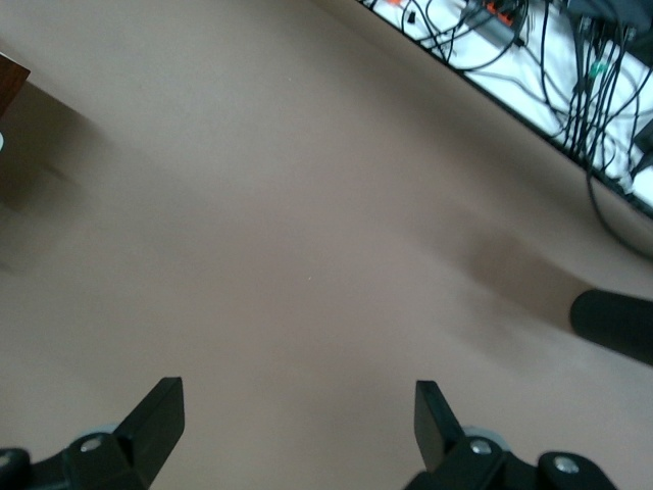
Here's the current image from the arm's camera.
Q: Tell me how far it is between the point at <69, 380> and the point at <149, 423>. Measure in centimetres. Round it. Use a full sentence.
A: The segment joining the point at <69, 380> and the point at <149, 423> has a length of 64 centimetres.
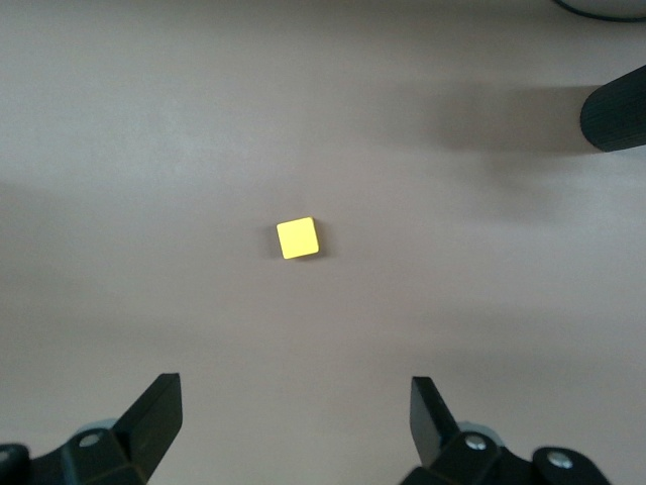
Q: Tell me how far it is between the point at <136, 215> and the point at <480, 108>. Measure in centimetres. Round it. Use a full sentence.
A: The segment joining the point at <136, 215> and the point at <480, 108> has a length of 54 centimetres.
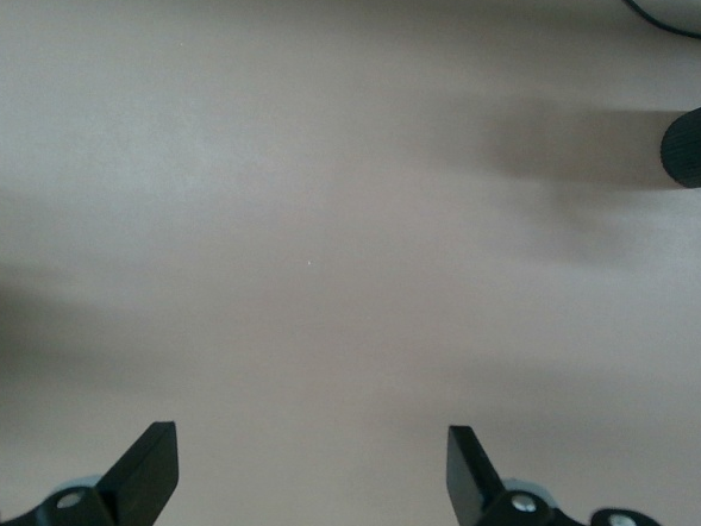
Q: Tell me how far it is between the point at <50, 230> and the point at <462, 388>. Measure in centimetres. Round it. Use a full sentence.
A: The segment joining the point at <50, 230> and the point at <462, 388> has a length of 58 centimetres.
